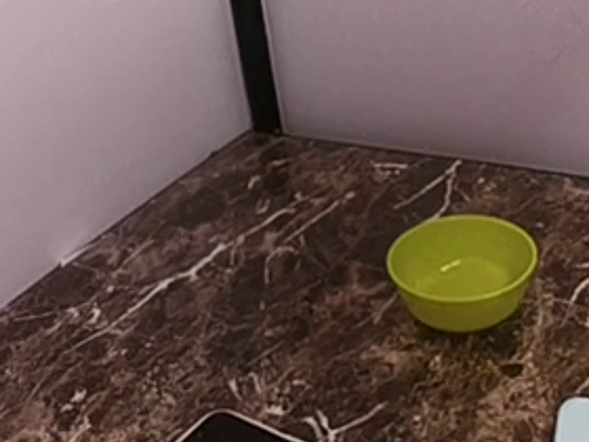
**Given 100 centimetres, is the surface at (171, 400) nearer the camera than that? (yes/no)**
yes

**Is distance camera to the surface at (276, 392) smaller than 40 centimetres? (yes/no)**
no

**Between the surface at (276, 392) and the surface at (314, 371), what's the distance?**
The real-world distance between the surface at (276, 392) and the surface at (314, 371) is approximately 3.3 centimetres.

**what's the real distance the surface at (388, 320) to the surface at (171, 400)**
Going straight from the surface at (388, 320) to the surface at (171, 400) covers 17.8 centimetres.

